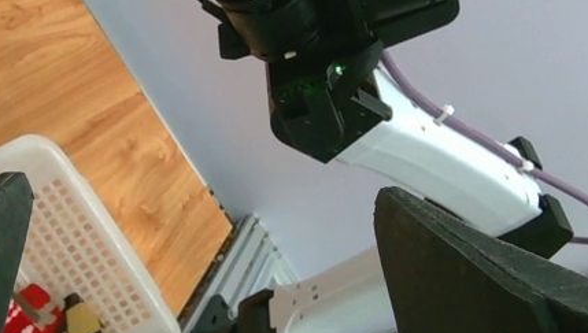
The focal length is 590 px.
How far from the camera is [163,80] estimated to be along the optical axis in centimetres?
96.2

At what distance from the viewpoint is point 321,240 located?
3.378ft

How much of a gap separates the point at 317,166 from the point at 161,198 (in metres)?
0.27

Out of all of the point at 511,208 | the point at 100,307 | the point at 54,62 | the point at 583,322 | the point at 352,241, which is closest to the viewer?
the point at 583,322

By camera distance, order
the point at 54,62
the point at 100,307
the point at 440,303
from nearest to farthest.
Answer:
the point at 440,303 → the point at 100,307 → the point at 54,62

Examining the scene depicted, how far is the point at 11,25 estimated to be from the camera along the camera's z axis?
690mm

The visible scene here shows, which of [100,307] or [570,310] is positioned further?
[100,307]

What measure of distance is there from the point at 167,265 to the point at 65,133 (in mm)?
219

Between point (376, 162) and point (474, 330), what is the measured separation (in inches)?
12.97

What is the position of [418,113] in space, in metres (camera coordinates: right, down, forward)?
(0.085, -0.038, 0.431)

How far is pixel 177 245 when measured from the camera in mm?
813

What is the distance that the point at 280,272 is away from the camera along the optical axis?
1.02 m

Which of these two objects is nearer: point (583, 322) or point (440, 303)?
point (583, 322)

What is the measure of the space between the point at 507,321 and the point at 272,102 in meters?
0.29

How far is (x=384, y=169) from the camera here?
0.44m

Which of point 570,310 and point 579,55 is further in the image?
point 579,55

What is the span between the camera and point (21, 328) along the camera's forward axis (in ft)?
1.44

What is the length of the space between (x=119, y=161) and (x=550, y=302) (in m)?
0.74

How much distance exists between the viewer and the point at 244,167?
1.00 meters

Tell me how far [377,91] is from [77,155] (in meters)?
0.45

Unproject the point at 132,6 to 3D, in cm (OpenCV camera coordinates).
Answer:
(-26.3, -26.0, 91.8)

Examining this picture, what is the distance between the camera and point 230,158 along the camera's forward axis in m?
1.00

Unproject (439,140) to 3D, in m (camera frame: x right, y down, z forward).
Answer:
(0.099, -0.019, 0.433)
